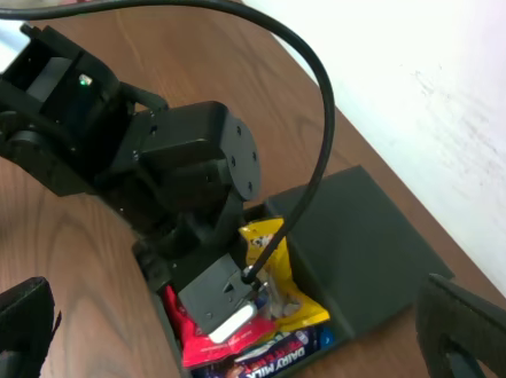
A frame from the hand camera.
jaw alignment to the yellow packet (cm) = 8.6 right and 26.6 down
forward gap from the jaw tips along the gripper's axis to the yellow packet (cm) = 25.8
